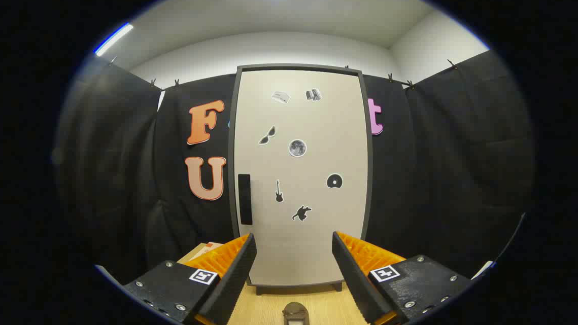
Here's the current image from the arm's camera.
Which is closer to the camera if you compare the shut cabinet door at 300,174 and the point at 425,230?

The shut cabinet door at 300,174

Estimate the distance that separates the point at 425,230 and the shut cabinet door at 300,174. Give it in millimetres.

Around 1161 mm

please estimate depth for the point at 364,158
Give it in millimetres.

Around 404 mm

